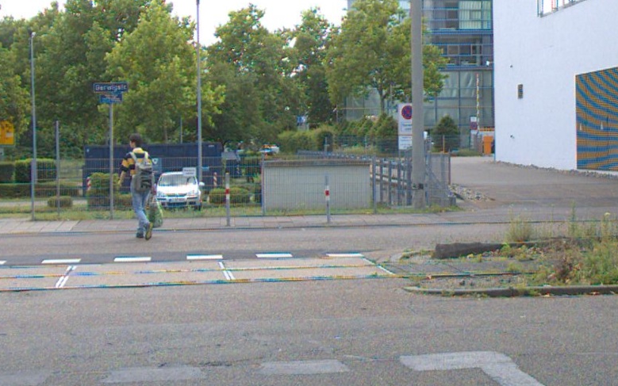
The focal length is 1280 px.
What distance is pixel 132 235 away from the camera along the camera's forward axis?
24.0 metres

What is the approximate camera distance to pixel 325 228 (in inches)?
991

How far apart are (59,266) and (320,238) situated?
5.87 meters

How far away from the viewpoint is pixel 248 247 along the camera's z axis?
2048 centimetres

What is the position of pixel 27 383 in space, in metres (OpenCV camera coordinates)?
(-1.83, 1.18, 8.51)

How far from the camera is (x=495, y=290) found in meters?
13.0

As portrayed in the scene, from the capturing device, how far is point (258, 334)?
34.3ft

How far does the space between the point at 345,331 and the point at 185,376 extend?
2.12 m

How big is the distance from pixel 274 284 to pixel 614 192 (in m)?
20.5

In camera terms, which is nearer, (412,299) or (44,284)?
(412,299)

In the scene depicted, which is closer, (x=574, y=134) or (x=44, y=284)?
(x=44, y=284)

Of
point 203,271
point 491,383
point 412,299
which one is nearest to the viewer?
point 491,383

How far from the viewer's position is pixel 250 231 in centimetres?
2455

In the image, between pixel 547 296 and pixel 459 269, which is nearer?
pixel 547 296

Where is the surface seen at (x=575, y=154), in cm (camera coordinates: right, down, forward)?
(989, -133, 4711)

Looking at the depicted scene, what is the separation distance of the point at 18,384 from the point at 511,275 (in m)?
8.17

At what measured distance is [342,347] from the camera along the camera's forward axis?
31.9 ft

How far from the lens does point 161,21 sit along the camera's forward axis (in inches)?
2684

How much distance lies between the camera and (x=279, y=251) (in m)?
19.4

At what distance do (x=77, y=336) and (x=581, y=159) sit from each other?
123 feet

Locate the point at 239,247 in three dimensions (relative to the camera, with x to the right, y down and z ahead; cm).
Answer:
(-109, 82, 2049)

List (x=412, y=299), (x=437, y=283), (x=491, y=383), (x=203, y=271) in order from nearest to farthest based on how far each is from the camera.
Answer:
(x=491, y=383)
(x=412, y=299)
(x=437, y=283)
(x=203, y=271)

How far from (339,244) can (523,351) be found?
39.0 feet
